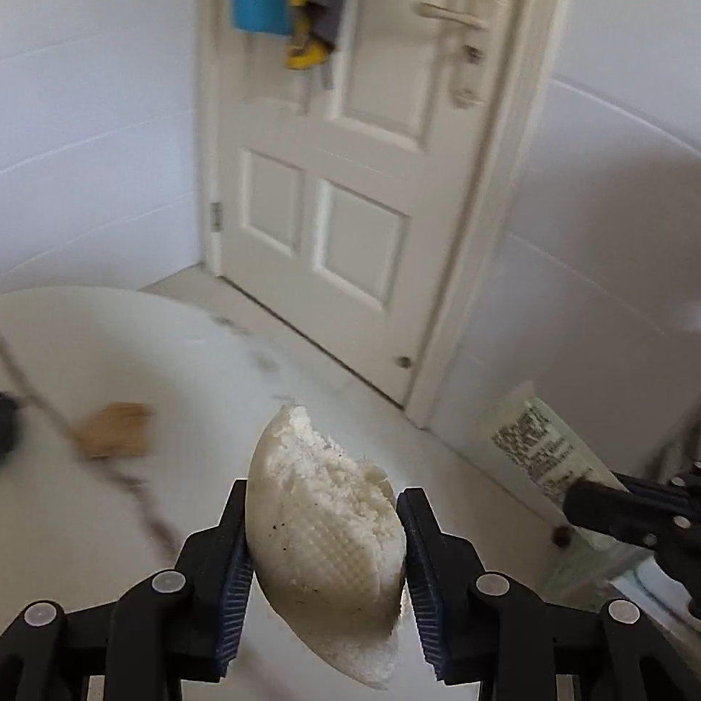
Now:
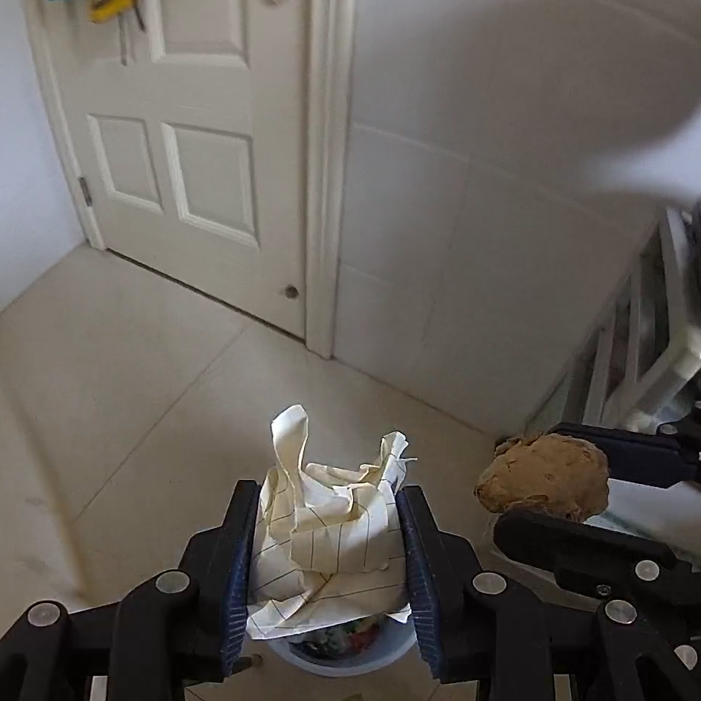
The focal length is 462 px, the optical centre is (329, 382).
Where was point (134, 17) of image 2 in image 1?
[319, 73]
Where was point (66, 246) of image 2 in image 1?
[183, 262]
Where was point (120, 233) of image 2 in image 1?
[241, 265]
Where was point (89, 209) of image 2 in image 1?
[215, 234]
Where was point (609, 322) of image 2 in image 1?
[677, 439]
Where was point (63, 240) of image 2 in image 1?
[182, 255]
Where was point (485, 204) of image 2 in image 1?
[600, 324]
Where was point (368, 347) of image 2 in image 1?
[461, 425]
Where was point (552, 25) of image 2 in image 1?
[687, 188]
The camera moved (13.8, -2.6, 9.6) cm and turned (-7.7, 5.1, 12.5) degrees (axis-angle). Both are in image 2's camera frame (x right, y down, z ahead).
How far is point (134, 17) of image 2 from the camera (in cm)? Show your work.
Same point in image 1: (319, 73)
Lens distortion: too large to triangulate
Estimated depth ~ 64.5 cm
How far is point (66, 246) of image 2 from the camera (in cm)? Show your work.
Same point in image 1: (183, 262)
Lens distortion: too large to triangulate
Estimated depth ~ 135.6 cm
